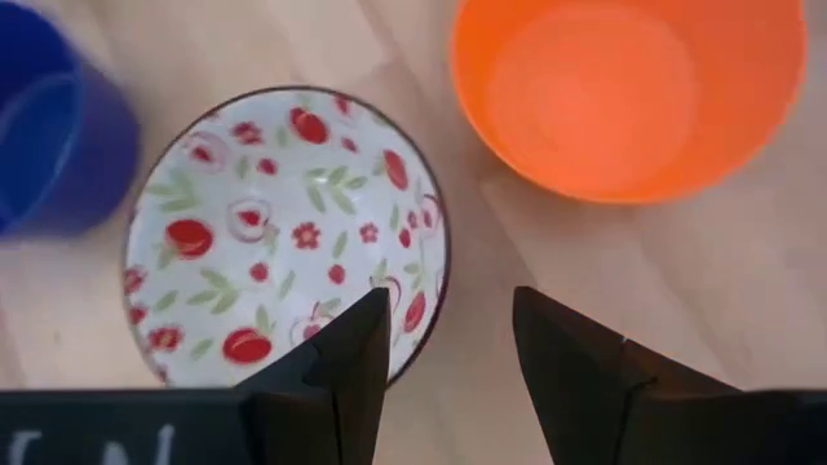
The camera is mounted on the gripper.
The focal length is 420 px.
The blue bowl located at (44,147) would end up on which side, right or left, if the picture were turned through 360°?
left

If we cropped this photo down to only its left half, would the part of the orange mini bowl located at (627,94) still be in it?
no

